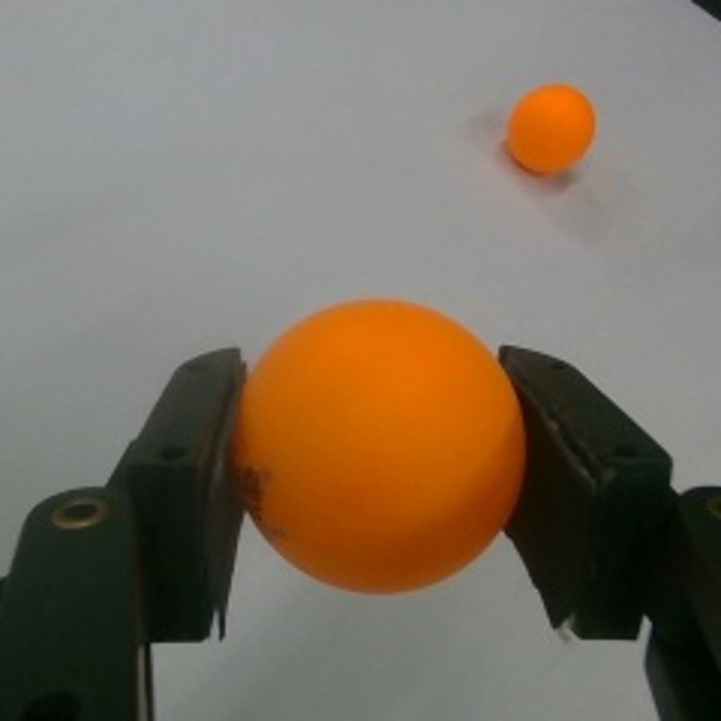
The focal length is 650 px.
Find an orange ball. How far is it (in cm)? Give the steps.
Location: (551, 118)
Edge pixels: (551, 85), (551, 172)
Span in pixels = 172 - 85 = 87 px
Physical span ~ 3.9 cm
Distance from the camera = focal length * physical span / span in pixels = 650 * 3.9 / 87 = 29.1 cm
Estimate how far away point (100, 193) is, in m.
0.251
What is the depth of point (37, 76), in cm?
27.5
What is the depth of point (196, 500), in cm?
7.2
